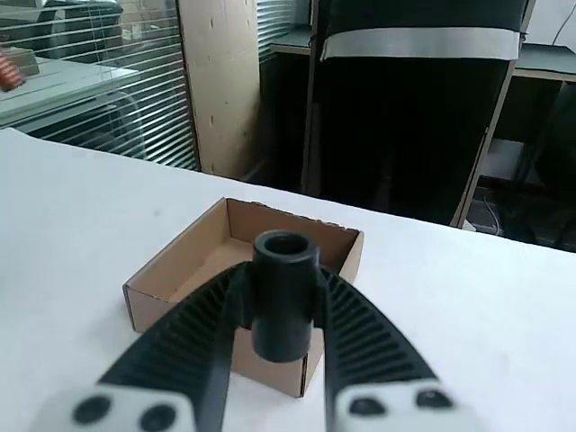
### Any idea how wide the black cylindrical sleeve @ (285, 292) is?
about 0.8 in

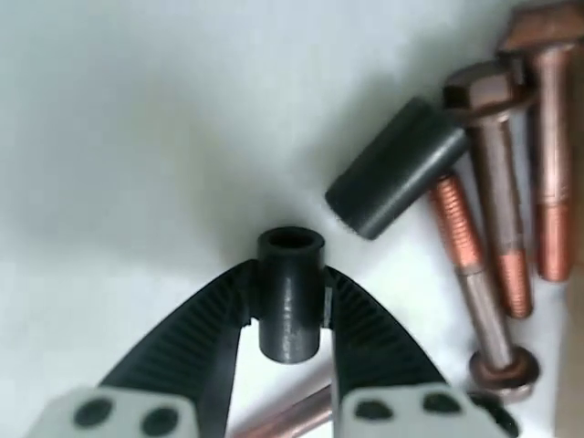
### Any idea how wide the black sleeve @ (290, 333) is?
about 0.8 in

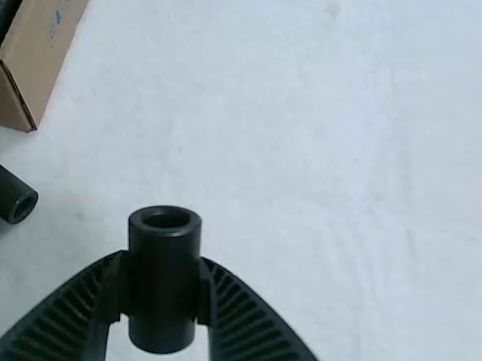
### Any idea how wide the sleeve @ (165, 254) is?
about 1.0 in

